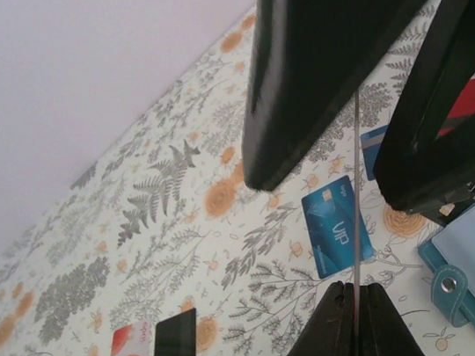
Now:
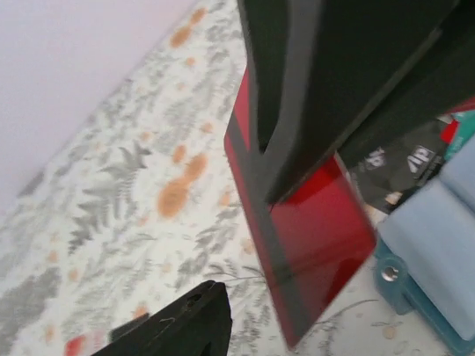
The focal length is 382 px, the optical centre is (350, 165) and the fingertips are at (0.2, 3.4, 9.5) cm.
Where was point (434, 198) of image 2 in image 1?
out of view
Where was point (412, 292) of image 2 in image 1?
[468, 305]
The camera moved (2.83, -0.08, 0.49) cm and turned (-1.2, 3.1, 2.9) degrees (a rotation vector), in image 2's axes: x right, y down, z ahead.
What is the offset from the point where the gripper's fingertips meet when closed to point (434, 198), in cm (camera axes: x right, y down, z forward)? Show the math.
Same point in image 1: out of view, so can't triangulate
Estimated depth: about 27.6 cm
Right of the camera = (x - centre x) * depth / focal length = (434 - 350) * 27.6 / 382 = 6.1 cm
Down from the camera = (y - centre y) * depth / focal length = (198 - 165) * 27.6 / 382 = 2.4 cm
Offset = (right, down, depth) - fingertips = (6.1, 2.4, 27.6) - (0.2, 3.4, 9.5) = (5.9, -1.0, 18.1) cm
Would the fingertips close on that exact spot? no
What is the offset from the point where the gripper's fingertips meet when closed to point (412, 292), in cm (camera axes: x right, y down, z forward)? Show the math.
Same point in image 1: (468, 305)
Lens distortion: small
With the camera's turn undone = (468, 305) rotated by (1.2, -3.1, -2.9) degrees = (451, 288)
Disparity in x = 451 - 412 = 39 px
Pixels from centre = 451 - 350 = 101 px
Depth = (focal length * move right - pixels from centre * move ahead) / disparity = (382 * 2.83 - 101 * 0.49) / 39 = (1081.06 - 49.49) / 39 = 1031.57 / 39 = 26.5 cm
Right of the camera = (x - centre x) * depth / focal length = (412 - 350) * 26.5 / 382 = 4.3 cm
Down from the camera = (y - centre y) * depth / focal length = (292 - 165) * 26.5 / 382 = 8.8 cm
Offset = (right, down, depth) - fingertips = (4.3, 8.8, 26.5) - (0.2, 3.4, 9.5) = (4.1, 5.4, 17.0) cm
Would the fingertips close on that exact spot? no
